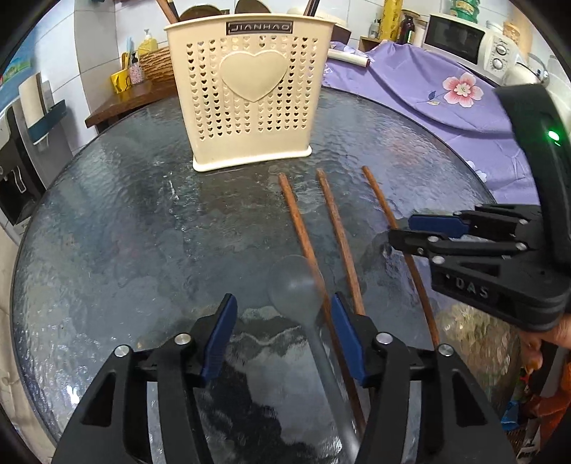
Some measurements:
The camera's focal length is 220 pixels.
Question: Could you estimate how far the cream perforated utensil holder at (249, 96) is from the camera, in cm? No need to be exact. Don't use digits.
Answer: Sixteen centimetres

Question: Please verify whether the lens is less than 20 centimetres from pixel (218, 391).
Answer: Yes

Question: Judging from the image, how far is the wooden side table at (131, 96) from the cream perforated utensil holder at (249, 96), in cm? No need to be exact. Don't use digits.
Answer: Seventy-one centimetres

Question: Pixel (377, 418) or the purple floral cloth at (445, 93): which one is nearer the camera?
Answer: Pixel (377, 418)

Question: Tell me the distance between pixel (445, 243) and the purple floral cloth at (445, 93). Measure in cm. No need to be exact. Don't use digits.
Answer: Eighty-one centimetres

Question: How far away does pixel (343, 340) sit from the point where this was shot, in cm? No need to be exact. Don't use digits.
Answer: Nine centimetres

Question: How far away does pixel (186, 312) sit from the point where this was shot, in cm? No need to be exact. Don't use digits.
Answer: Thirteen centimetres

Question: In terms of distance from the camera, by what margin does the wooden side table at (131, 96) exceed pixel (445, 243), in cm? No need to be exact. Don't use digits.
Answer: Thirty-nine centimetres

